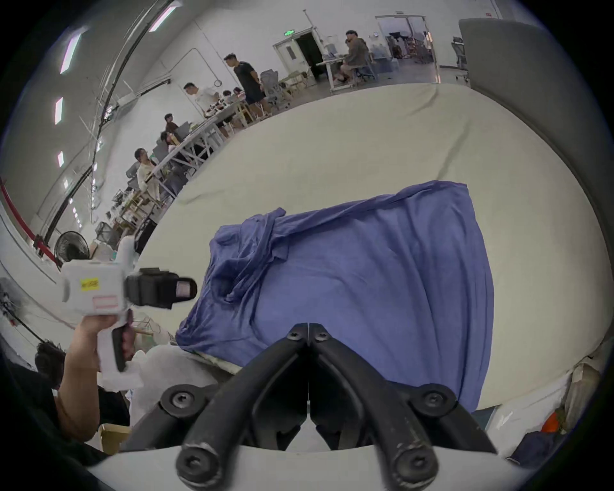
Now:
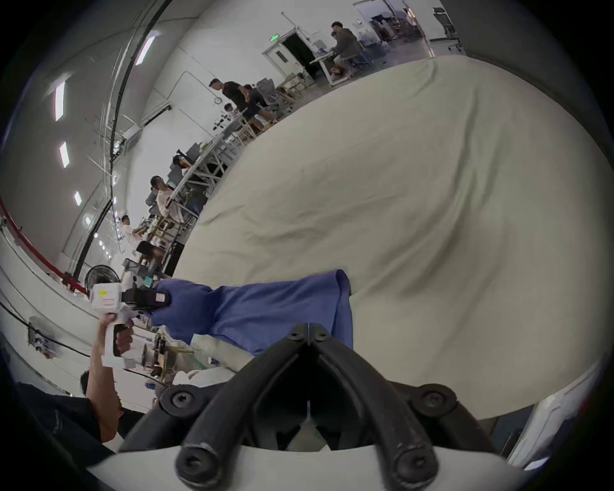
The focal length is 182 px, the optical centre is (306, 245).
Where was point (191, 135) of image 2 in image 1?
[183, 113]
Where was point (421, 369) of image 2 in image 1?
[381, 362]
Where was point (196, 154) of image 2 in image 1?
[185, 133]
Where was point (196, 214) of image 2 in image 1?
[174, 194]
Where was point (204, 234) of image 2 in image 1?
[181, 214]
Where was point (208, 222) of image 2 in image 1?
[188, 202]
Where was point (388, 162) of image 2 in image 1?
[371, 171]
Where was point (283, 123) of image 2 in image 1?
[278, 118]
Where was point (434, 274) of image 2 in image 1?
[399, 276]
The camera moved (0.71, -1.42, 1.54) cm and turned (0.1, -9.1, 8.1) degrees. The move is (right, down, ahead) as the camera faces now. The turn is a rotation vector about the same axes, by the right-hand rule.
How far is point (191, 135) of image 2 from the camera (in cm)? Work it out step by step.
Same point in image 1: (183, 113)
Lens distortion: too large to triangulate
Estimated depth ≈ 669.5 cm
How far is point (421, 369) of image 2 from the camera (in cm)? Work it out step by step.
Same point in image 1: (381, 362)
Lens distortion: too large to triangulate
Estimated depth ≈ 14.8 cm
